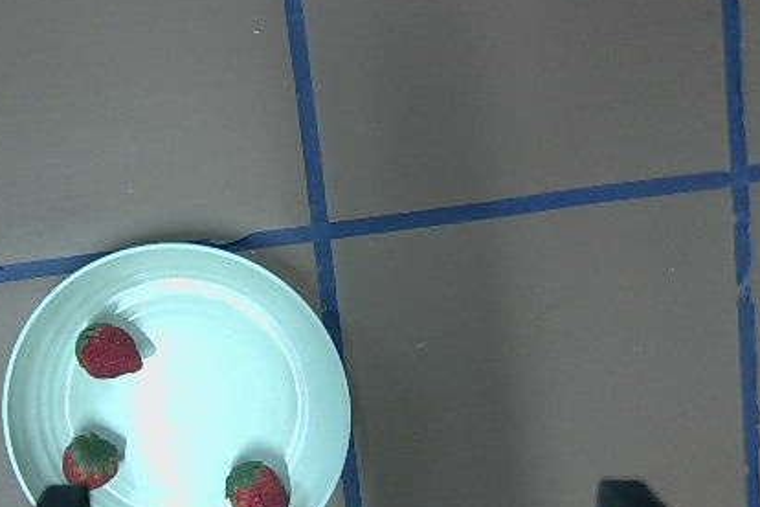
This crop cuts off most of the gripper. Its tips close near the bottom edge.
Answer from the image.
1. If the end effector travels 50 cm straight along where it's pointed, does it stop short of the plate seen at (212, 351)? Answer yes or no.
no
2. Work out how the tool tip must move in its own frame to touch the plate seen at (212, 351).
Move 5.9 cm to the left, 6.4 cm down and 32.9 cm forward.
